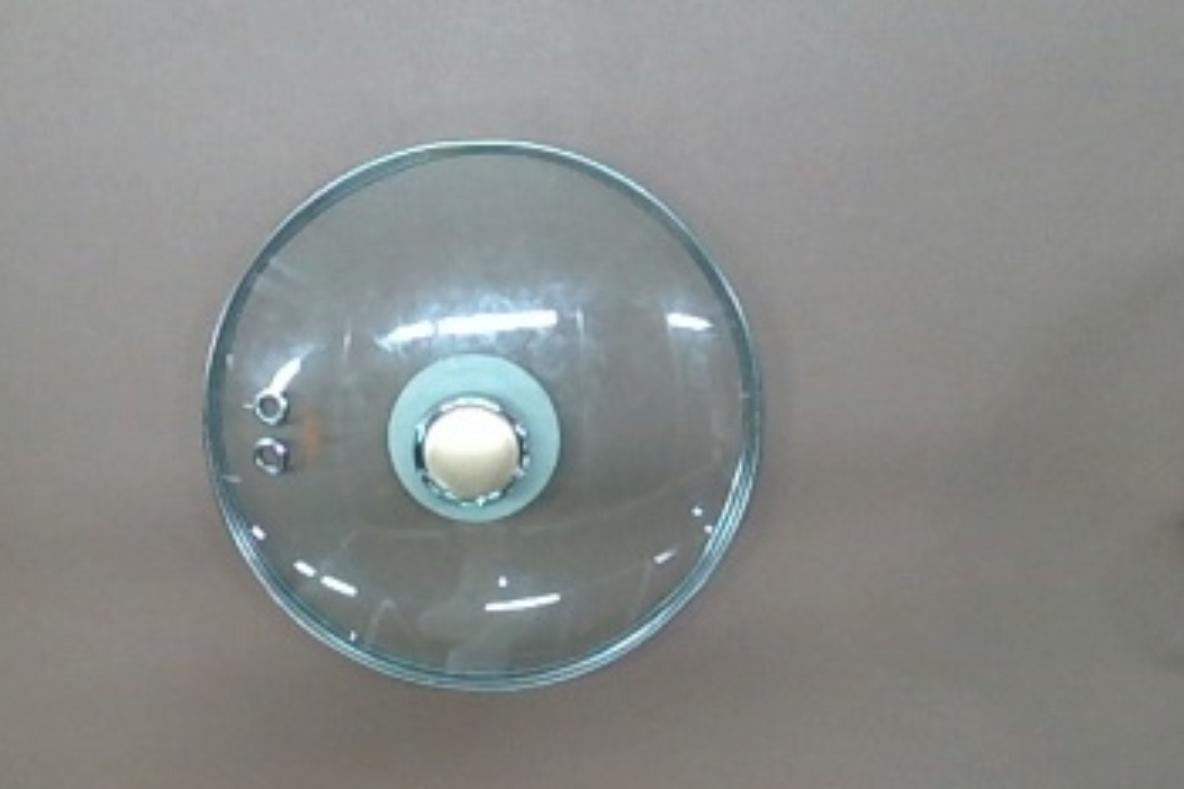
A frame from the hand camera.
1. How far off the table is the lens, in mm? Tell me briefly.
The camera is 559 mm above the table.
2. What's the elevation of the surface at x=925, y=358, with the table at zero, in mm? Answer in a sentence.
Relative to the table, the height of the surface at x=925, y=358 is 0 mm.
